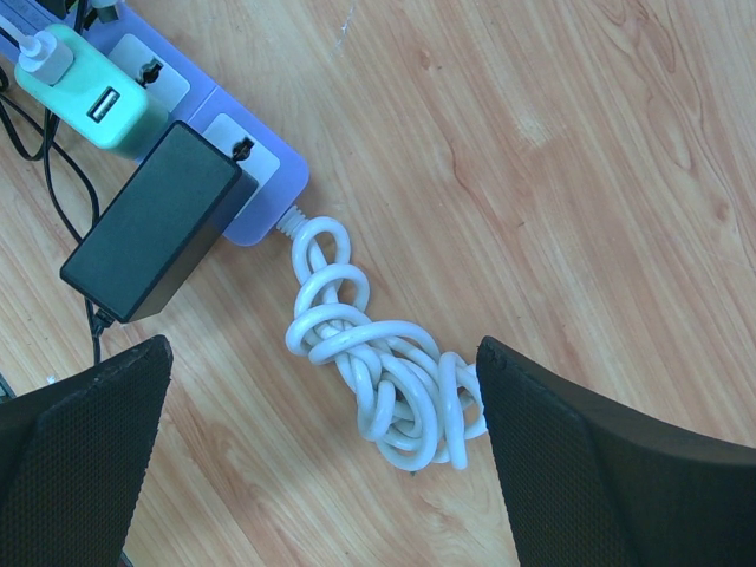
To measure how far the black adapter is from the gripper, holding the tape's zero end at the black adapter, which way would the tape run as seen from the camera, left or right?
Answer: right
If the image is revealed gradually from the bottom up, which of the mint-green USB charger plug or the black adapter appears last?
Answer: the mint-green USB charger plug
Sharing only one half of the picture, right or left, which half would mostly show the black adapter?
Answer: left
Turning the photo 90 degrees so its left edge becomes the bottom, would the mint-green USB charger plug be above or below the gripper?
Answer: below
